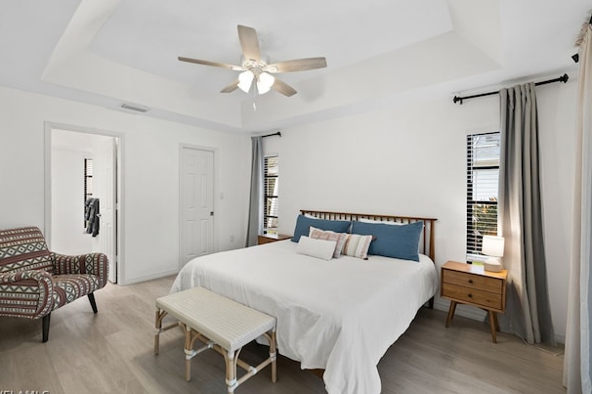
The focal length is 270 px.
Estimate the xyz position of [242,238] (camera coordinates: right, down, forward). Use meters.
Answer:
(-1.08, 0.83, 5.51)

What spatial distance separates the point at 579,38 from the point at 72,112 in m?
5.08

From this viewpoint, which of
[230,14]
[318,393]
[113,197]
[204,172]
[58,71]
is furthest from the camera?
[204,172]

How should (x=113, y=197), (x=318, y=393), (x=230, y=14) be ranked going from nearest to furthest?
1. (x=318, y=393)
2. (x=230, y=14)
3. (x=113, y=197)

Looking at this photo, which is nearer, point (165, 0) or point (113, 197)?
point (165, 0)

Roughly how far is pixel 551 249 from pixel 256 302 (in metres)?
2.83

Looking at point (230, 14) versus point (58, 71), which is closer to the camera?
point (230, 14)

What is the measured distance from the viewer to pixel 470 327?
2.85 m

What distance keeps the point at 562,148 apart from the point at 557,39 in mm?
1042

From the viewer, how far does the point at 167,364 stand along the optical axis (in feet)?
7.08

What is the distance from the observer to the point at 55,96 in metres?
3.23

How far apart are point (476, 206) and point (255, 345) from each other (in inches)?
109

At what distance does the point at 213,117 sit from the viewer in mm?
4361

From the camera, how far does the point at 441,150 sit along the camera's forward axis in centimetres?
328

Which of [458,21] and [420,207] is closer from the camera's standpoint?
[458,21]

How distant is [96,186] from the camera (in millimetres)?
4871

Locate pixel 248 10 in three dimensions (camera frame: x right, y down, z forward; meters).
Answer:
(-0.40, -1.56, 2.27)

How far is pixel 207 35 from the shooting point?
2631 mm

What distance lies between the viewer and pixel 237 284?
2.30 meters

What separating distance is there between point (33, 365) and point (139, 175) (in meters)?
2.52

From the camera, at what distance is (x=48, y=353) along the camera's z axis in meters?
2.26

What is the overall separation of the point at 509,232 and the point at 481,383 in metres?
1.47

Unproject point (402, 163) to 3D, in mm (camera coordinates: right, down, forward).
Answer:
(1391, -435, 3575)
